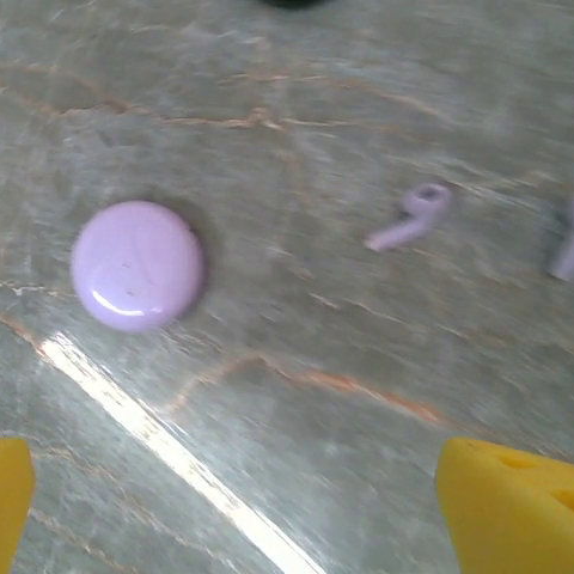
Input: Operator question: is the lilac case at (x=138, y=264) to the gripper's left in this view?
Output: yes
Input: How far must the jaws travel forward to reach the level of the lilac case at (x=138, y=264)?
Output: about 8.5 cm
